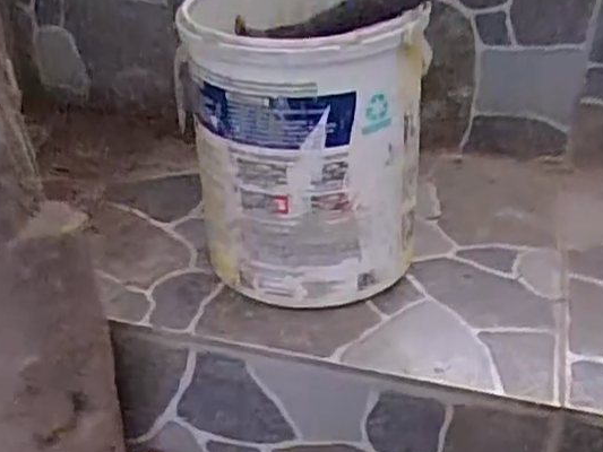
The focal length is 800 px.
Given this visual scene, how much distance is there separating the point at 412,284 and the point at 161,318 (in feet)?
0.625

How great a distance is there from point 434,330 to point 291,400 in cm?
11.4

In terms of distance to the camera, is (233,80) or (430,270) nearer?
(233,80)

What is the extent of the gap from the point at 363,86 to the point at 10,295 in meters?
0.255

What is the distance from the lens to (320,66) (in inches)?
18.88

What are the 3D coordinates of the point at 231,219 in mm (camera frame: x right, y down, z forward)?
(-49, -4, 562)

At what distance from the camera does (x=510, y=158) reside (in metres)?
0.770

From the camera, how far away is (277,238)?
55.4 cm

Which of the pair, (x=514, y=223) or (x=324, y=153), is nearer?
(x=324, y=153)

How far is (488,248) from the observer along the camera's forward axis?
657 millimetres

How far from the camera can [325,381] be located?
1.816 ft

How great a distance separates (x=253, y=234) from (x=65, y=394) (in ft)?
0.551

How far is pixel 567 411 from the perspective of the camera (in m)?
0.509

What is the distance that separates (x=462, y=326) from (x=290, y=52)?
0.232m

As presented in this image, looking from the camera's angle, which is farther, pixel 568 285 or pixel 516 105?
pixel 516 105

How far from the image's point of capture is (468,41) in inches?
28.71

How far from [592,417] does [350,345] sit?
0.162m

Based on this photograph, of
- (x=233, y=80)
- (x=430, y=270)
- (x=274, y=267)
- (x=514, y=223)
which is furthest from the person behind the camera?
(x=514, y=223)

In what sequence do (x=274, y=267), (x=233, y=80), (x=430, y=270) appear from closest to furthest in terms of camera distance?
1. (x=233, y=80)
2. (x=274, y=267)
3. (x=430, y=270)

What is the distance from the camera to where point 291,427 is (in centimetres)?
58.3

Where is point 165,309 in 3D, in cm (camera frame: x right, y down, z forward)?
(-10.0, 6.1, 58.5)

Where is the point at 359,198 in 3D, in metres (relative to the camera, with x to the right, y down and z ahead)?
(0.039, -0.019, 0.540)

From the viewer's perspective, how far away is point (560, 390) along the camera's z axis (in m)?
0.519
